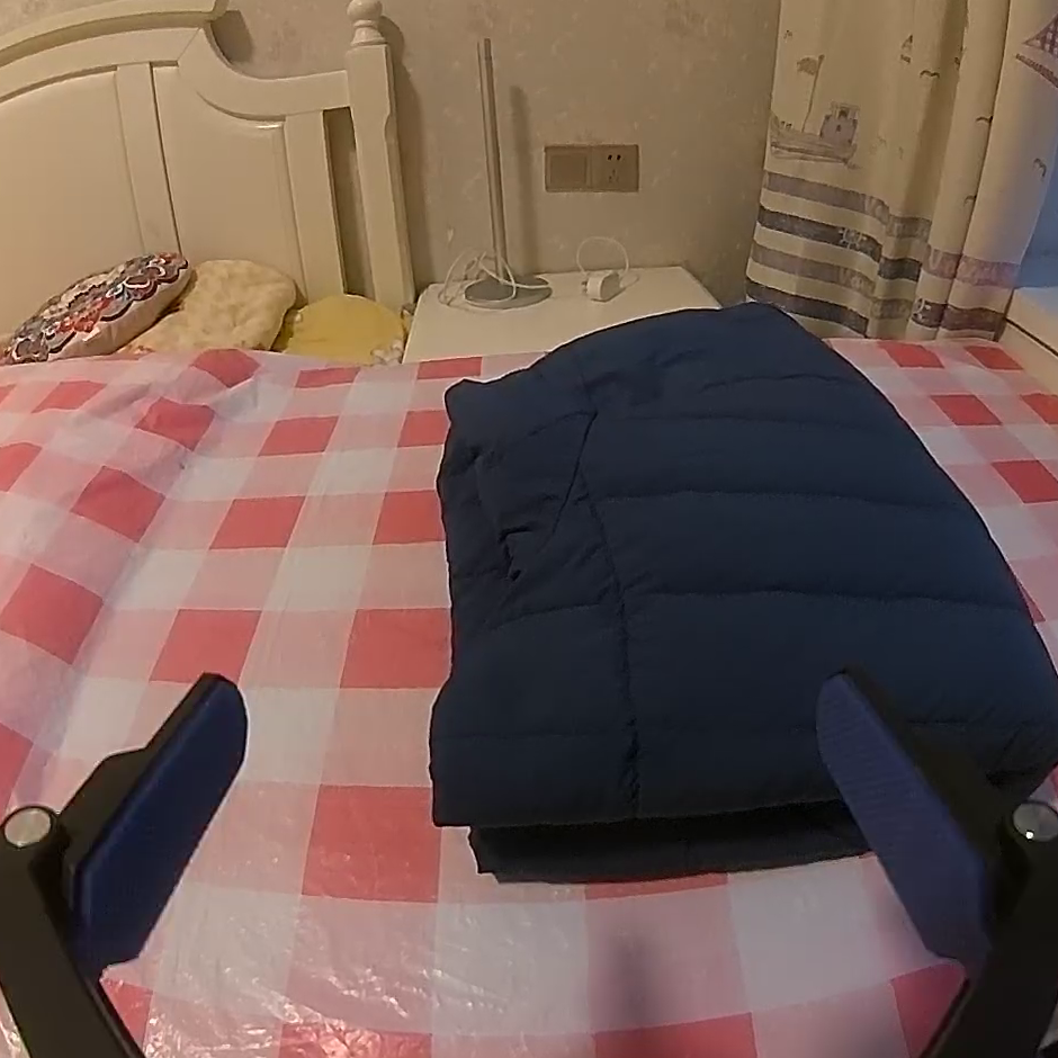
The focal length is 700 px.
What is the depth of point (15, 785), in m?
0.256
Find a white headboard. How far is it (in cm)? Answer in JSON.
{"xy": [93, 136], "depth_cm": 100.7}
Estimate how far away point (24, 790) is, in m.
0.257
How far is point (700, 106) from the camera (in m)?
1.128
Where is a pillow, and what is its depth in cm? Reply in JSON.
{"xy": [99, 314], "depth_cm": 88.2}
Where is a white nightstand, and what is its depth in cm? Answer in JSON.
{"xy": [444, 330], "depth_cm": 109.2}
